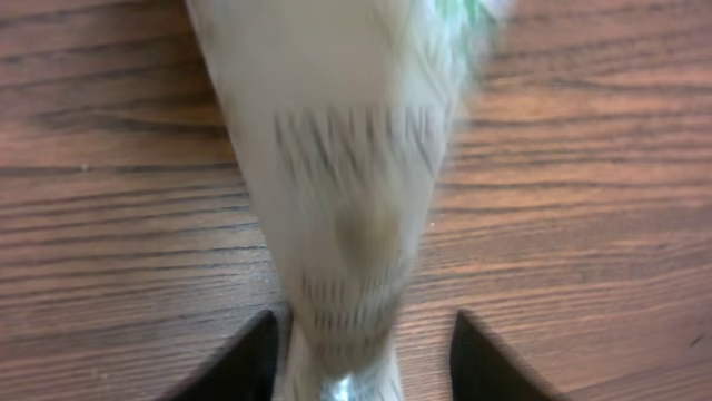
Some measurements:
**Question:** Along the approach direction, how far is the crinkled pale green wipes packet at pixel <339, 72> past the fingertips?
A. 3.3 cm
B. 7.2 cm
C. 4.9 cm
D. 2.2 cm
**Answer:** D

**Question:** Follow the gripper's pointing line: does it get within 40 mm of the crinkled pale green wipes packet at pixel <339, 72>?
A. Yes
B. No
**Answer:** B

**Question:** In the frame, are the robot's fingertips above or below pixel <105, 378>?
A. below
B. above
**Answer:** B

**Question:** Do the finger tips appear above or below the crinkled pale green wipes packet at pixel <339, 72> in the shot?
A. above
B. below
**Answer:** B

